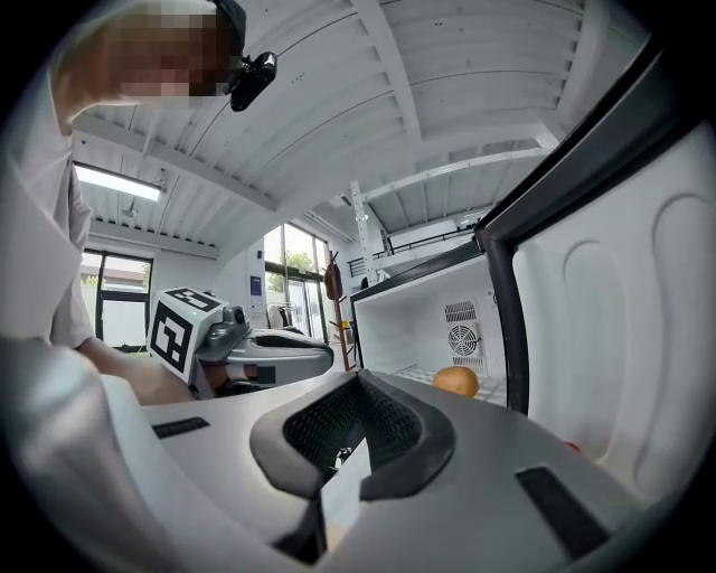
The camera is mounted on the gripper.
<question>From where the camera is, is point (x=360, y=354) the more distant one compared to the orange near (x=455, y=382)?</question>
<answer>Yes.</answer>
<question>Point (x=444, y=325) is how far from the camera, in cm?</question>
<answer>44.0 cm.</answer>
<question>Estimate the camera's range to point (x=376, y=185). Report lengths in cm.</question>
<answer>322.4 cm.</answer>
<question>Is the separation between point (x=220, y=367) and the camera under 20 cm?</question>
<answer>Yes.</answer>
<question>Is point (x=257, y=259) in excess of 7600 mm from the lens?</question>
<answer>No.</answer>
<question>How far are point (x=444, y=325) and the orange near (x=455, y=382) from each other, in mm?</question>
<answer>221 mm.</answer>
